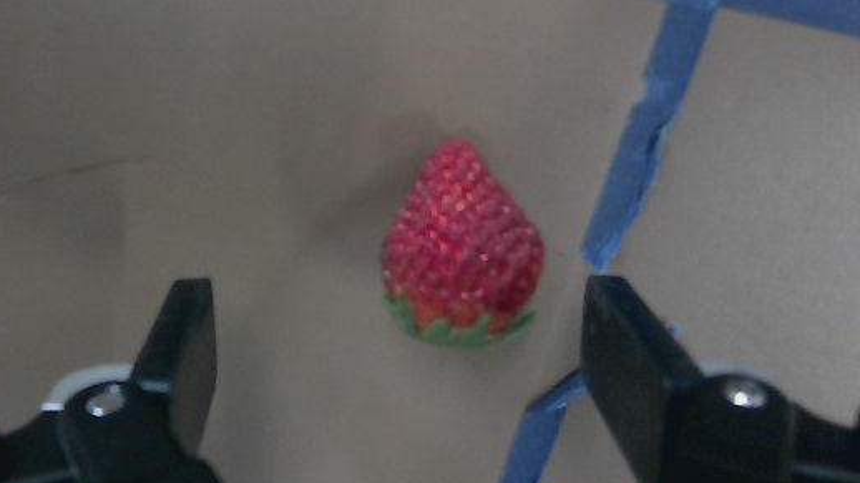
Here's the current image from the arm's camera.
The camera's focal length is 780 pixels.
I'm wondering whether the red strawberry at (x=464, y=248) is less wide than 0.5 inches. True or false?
false
